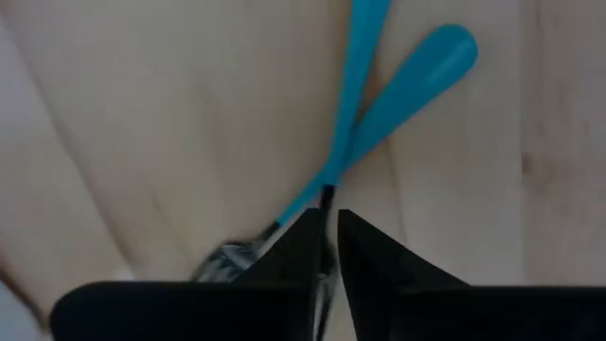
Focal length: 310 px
Q: how about the point at column 158, row 171, is it farther than 0.2 m from the camera
Write 1 for yes and 0 for no.
A: 0
Q: Now find how far the point at column 568, row 201 is from the point at column 317, row 198. I need it in m.
A: 0.092
Q: The point at column 304, row 280 — depth (m)?
A: 0.060
Q: Does the point at column 104, row 57 lie farther from the camera than the point at column 94, row 261? Write 1 for yes and 0 for no.
A: 0
Q: The point at column 317, row 198 is how far from the camera (m)?
A: 0.118
Q: What's the depth of the point at column 568, row 201 in this frame (m)?
A: 0.111
Q: Depth to the point at column 499, row 152, please. I need it in m.
A: 0.105
